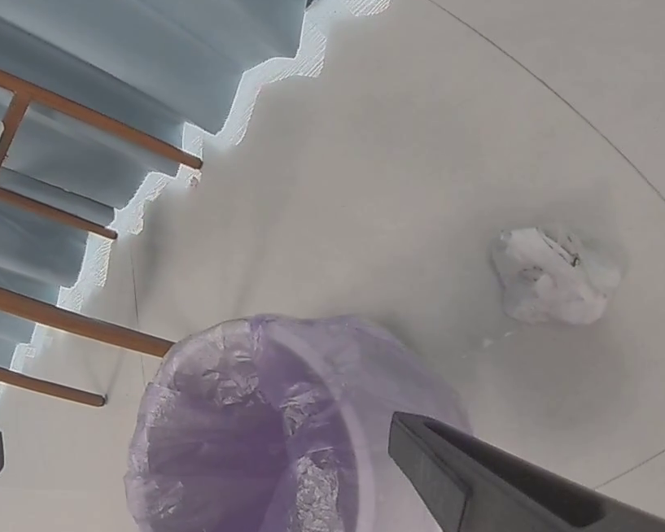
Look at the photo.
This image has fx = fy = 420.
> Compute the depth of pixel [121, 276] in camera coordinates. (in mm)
approx. 913 mm
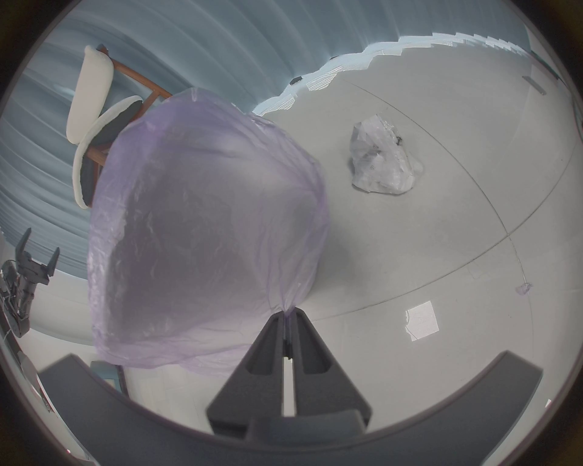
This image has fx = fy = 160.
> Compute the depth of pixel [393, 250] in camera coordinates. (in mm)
approx. 197 mm
